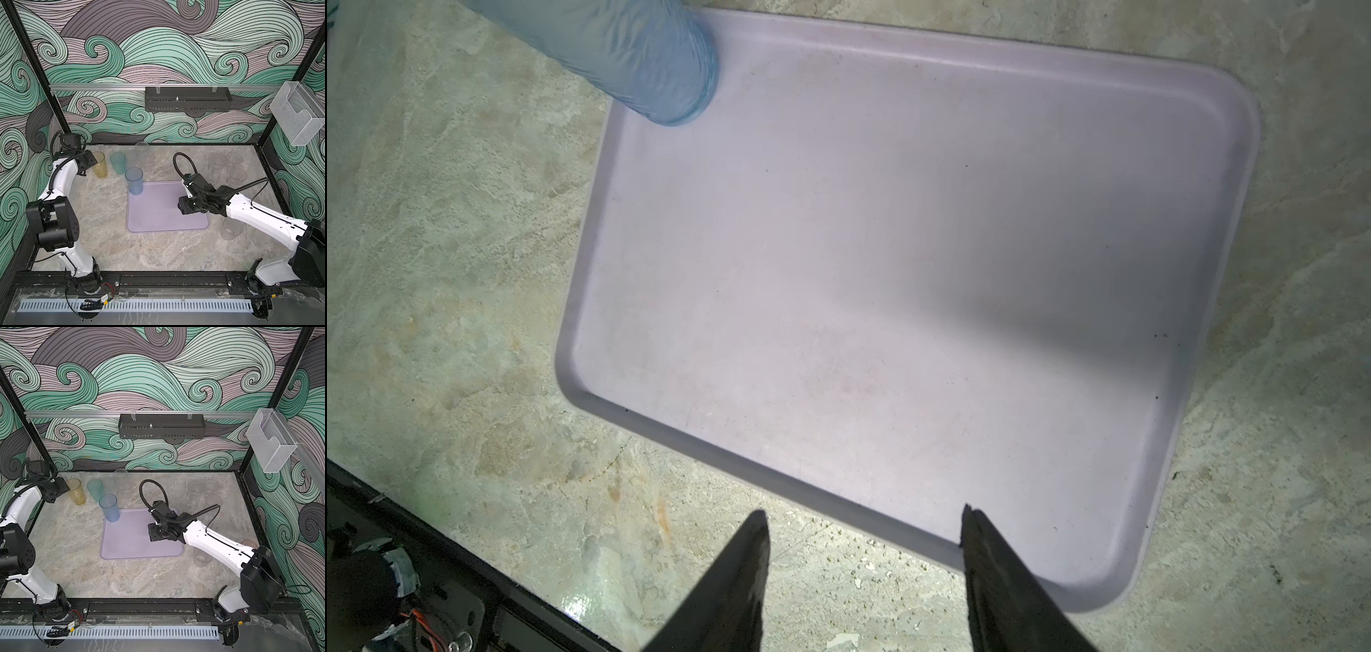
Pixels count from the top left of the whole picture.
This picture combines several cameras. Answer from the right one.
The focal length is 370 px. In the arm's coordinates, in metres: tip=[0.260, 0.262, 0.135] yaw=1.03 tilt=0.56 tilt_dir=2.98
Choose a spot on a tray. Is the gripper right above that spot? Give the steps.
Tray: pixel (891, 254)
Where the gripper would land: (906, 423)
Error right in the picture ≈ -0.008 m
Error up in the picture ≈ 0.093 m
Picture right, in the arm's axes = (cos(yaw), sin(yaw)) = (cos(1.03), sin(1.03)) = (0.515, 0.857)
Picture up, in the arm's axes = (-sin(yaw), cos(yaw)) = (-0.857, 0.515)
Move = error right × picture right + error up × picture up = -0.008 × (0.515, 0.857) + 0.093 × (-0.857, 0.515) = (-0.084, 0.041) m
Target = tip + move = (0.260, 0.262) + (-0.084, 0.041) = (0.176, 0.303) m
Distance to move = √((-0.084)² + 0.041²) = 0.093 m
Lined up (within 0.02 m)? 0.093 ≥ 0.02, so no
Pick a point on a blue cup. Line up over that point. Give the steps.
Blue cup: pixel (632, 50)
Where the gripper would land: (906, 423)
Error right in the picture ≈ -0.136 m
Error up in the picture ≈ 0.187 m
Picture right, in the arm's axes = (cos(yaw), sin(yaw)) = (cos(1.03), sin(1.03)) = (0.515, 0.857)
Picture up, in the arm's axes = (-sin(yaw), cos(yaw)) = (-0.857, 0.515)
Move = error right × picture right + error up × picture up = -0.136 × (0.515, 0.857) + 0.187 × (-0.857, 0.515) = (-0.230, -0.020) m
Target = tip + move = (0.260, 0.262) + (-0.230, -0.020) = (0.030, 0.242) m
Distance to move = √((-0.230)² + (-0.020)²) = 0.231 m
Lined up to begin with (within 0.02 m)? 0.231 ≥ 0.02, so no
